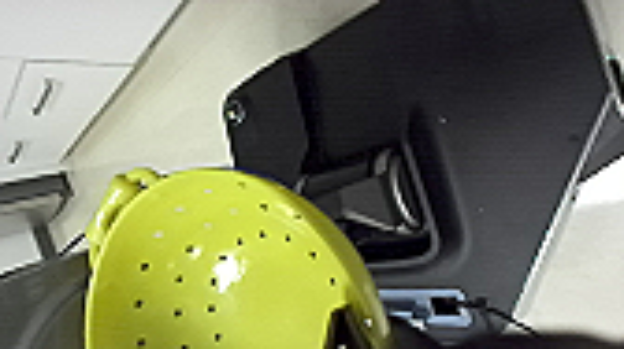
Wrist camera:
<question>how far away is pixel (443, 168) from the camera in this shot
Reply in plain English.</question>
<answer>I'd say 454 millimetres.</answer>
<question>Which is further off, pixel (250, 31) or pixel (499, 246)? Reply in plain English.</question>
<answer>Farther: pixel (250, 31)</answer>
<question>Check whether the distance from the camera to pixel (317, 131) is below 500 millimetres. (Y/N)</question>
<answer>N.</answer>
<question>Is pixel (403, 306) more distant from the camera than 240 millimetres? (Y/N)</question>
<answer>Y.</answer>
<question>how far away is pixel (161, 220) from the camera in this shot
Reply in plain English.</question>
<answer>Maybe 156 millimetres.</answer>
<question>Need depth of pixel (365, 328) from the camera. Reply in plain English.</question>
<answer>139 millimetres or so.</answer>
